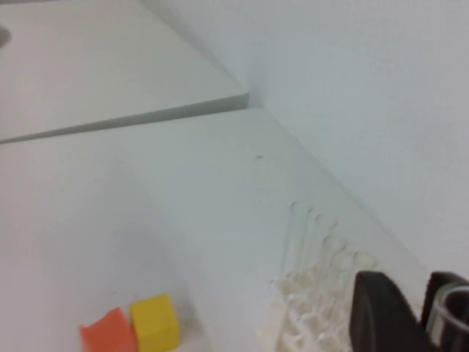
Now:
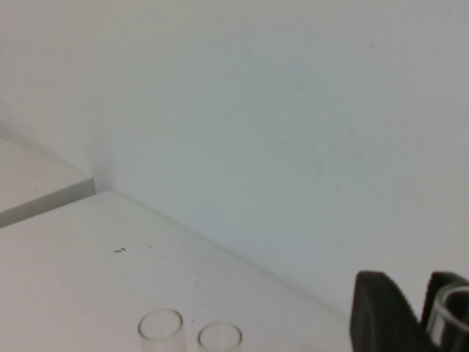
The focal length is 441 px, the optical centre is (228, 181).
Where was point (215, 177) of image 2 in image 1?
[344, 123]
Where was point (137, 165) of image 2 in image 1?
[287, 95]
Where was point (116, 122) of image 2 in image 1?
[281, 57]
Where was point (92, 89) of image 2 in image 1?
[270, 27]
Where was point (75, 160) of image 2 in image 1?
[240, 76]
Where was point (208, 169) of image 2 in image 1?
[341, 115]
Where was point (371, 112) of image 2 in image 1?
out of view
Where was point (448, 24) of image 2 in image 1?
out of view
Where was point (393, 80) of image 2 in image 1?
out of view
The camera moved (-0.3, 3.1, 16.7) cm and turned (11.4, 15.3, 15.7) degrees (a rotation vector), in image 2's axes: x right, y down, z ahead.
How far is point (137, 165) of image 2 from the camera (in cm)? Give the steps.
Same point in image 1: (287, 95)
Lens distortion: small
With the camera's turn undone = (287, 95) rotated by (-11.4, -15.3, -15.7) degrees = (156, 187)
Disparity in y = 187 - 165 = 22 px
Pixels from centre = 187 - 181 = 6 px
Depth = (focal length · move down - pixels from centre · move ahead) / disparity = (441 · 3.1 - 6 · 16.7) / 22 = (1367.1 - 100.2) / 22 = 1266.9 / 22 = 57.6 cm
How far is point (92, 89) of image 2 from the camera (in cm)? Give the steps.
Same point in image 1: (270, 27)
Lens distortion: small
With the camera's turn undone = (270, 27) rotated by (-11.4, -15.3, -15.7) degrees = (123, 128)
Disparity in y = 128 - 89 = 39 px
Pixels from centre = 128 - 181 = -53 px
Depth = (focal length · move down - pixels from centre · move ahead) / disparity = (441 · 3.1 - (-53) · 16.7) / 39 = (1367.1 - (-885.1)) / 39 = 2252.2 / 39 = 57.7 cm
